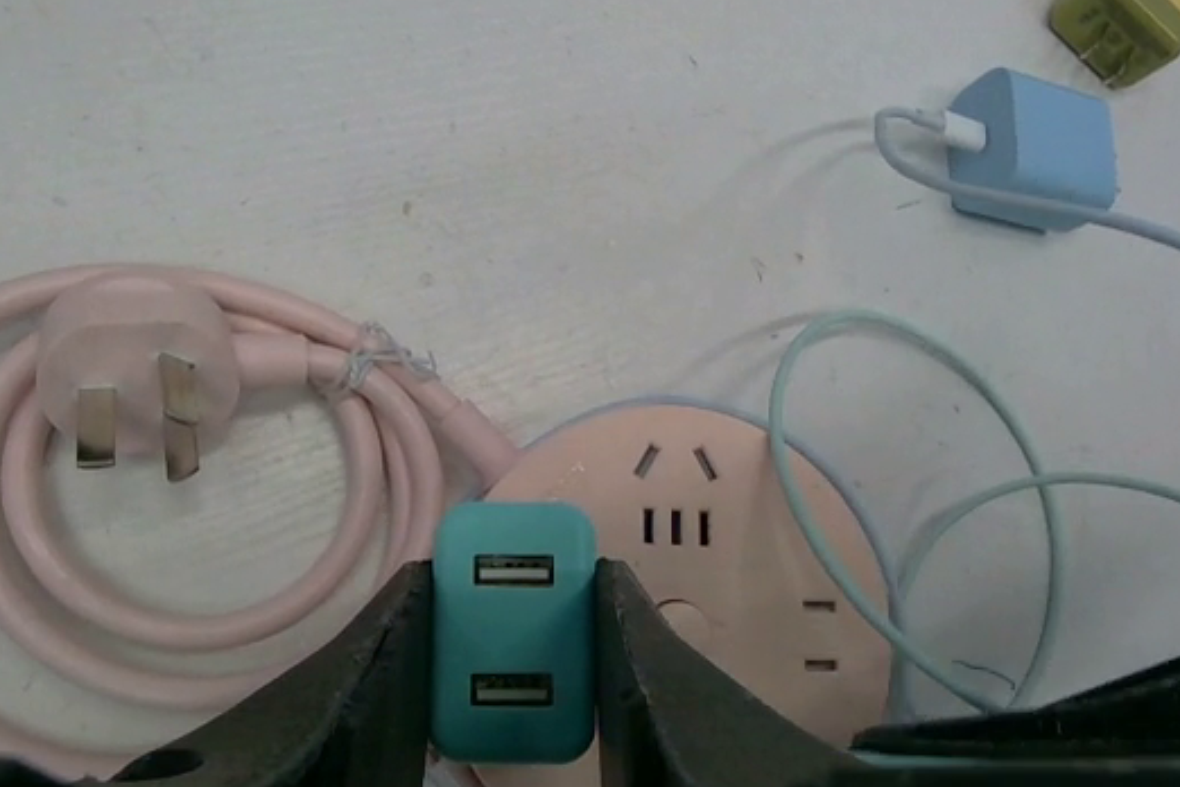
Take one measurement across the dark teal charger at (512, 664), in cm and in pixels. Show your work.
Actual size ≈ 3.9 cm
Edges: (511, 763), (515, 503)
Size in the image = √((515 − 511)² + (763 − 503)²) = 260 px
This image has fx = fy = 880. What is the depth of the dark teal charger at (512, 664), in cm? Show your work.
Distance = focal length × actual size / size in the image = 880 × 3.9 / 260 = 13.2 cm
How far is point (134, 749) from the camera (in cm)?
17.8
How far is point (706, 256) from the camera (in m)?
0.248
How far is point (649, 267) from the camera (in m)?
0.242
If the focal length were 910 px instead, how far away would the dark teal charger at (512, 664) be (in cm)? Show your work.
Distance = focal length × actual size / size in the image = 910 × 3.9 / 260 = 13.7 cm
